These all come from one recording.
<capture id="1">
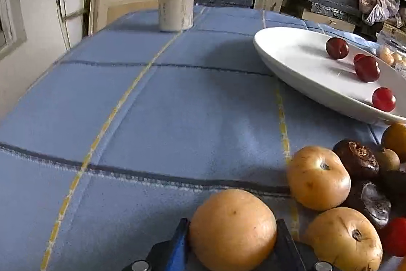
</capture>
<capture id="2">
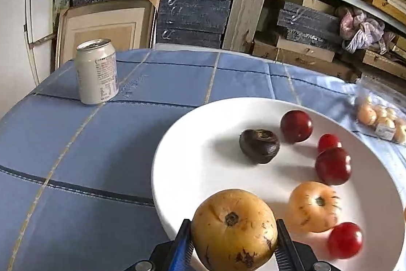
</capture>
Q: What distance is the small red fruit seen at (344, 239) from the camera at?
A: 15.4 cm
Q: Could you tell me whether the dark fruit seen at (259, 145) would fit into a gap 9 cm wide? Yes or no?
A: Yes
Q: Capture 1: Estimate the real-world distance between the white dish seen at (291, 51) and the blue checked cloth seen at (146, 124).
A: 24.5 cm
